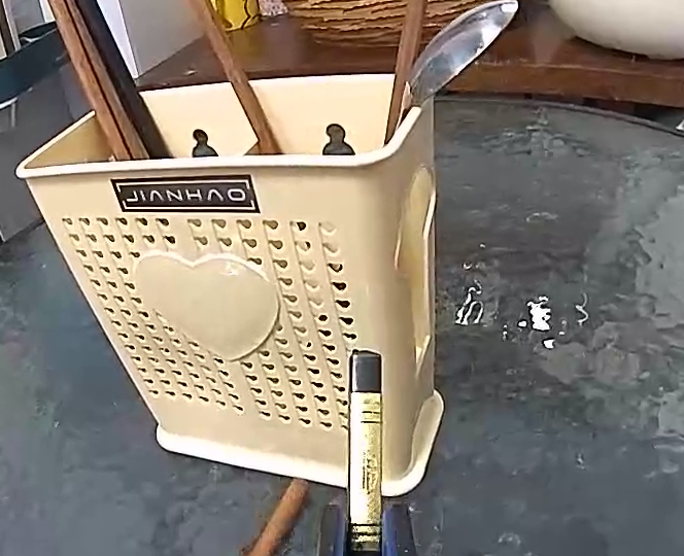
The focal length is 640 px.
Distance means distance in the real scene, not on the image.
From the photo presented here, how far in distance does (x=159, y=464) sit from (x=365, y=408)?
0.637 feet

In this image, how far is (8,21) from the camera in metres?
0.73

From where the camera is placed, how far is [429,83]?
0.19 metres

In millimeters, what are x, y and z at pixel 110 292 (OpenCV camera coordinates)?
(-87, 4, 229)

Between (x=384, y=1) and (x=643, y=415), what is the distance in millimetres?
627

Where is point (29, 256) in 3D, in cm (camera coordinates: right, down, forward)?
(-26.1, -2.4, 48.7)

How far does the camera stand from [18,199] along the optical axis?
903 millimetres

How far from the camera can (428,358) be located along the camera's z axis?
0.25 meters

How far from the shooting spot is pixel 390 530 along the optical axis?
0.11 metres

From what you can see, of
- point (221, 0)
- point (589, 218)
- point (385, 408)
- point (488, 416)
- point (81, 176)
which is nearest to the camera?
point (81, 176)

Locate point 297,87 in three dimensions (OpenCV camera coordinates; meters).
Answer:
(-0.017, -0.072, 0.229)

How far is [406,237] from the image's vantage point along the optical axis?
192mm

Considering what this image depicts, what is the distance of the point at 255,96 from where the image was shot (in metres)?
0.24

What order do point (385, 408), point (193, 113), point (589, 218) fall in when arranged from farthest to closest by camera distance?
point (589, 218) > point (193, 113) > point (385, 408)

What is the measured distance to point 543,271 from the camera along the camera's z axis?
37.0 cm

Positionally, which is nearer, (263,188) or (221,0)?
(263,188)

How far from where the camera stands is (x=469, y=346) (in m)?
0.33

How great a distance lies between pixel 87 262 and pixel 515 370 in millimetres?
207

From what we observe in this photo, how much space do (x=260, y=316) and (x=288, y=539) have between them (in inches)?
3.95

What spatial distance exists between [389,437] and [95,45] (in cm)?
19.9

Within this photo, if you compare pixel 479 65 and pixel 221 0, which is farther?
pixel 221 0

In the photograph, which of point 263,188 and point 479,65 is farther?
point 479,65

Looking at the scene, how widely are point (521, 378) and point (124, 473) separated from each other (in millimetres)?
201
